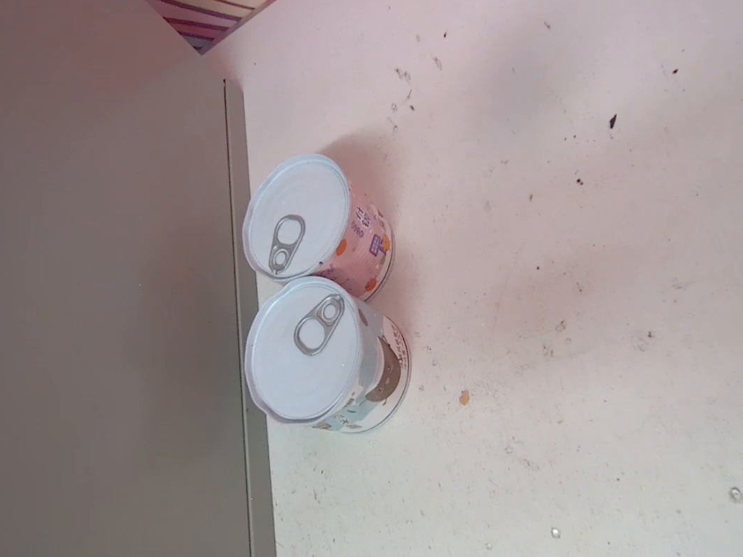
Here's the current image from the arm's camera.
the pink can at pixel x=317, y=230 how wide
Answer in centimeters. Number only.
6.4

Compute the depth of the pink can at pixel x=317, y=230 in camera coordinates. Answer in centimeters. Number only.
26.9

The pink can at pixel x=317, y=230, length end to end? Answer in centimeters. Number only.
9.0

